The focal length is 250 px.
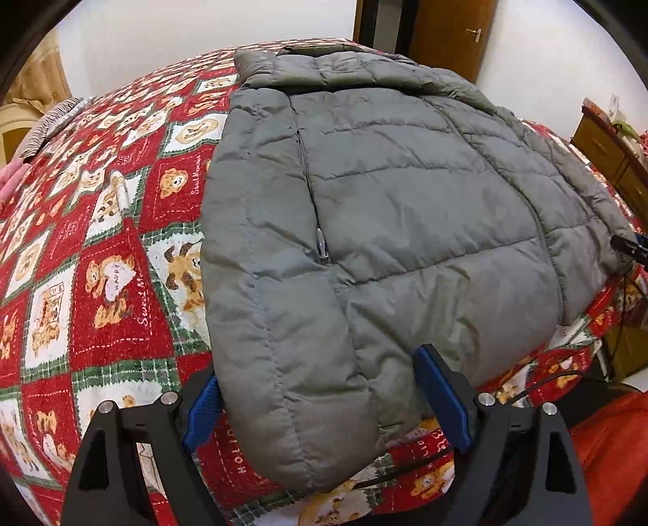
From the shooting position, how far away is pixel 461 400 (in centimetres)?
6.7

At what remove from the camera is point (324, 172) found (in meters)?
0.155

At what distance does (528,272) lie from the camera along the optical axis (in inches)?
4.79

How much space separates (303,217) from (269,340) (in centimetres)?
6.9

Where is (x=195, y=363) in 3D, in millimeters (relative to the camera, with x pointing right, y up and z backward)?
(-64, -45, -107)

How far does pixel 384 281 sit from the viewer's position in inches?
4.58

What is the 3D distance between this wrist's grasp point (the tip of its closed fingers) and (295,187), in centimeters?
9.0

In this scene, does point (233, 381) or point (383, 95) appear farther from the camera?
point (383, 95)

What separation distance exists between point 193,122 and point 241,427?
301 millimetres

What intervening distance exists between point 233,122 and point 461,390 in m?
0.247

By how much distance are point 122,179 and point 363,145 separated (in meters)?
0.206

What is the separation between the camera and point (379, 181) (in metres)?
0.151

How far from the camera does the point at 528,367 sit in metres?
0.127

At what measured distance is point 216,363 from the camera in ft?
0.291

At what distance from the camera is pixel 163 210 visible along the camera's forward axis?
0.489 ft

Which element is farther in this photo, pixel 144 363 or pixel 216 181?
pixel 216 181

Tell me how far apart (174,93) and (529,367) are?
24.09 inches

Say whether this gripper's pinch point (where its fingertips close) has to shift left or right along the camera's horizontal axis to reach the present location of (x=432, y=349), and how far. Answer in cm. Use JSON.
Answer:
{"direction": "right", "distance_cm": 4.6}

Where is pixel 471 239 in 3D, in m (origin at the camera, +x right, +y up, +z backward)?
(0.088, 0.021, -0.131)

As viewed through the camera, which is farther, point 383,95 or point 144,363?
point 383,95

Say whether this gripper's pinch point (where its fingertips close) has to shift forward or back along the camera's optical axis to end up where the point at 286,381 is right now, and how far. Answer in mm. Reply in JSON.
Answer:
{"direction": "back", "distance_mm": 44}

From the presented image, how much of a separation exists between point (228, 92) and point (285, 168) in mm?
265

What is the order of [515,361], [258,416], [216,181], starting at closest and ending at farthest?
[258,416] < [515,361] < [216,181]

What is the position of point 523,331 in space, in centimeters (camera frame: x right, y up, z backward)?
(11.4, -3.3, -10.7)

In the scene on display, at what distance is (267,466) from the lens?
0.072 metres

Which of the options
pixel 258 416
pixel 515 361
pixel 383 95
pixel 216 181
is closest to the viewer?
pixel 258 416

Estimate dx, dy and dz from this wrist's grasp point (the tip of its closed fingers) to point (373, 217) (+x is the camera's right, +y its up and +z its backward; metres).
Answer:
(0.027, 0.067, -0.005)
